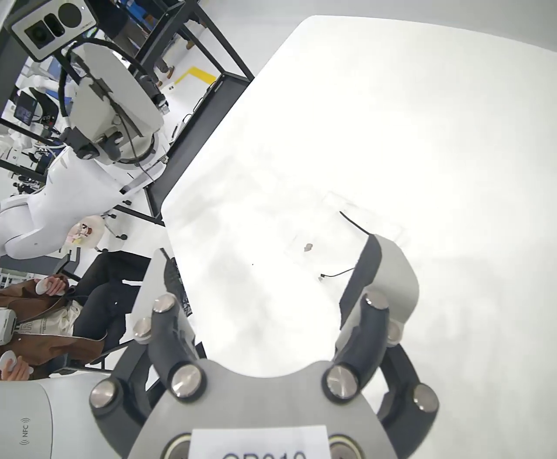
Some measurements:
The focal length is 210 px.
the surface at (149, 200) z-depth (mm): 1089
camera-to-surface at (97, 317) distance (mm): 836
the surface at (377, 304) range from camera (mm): 72
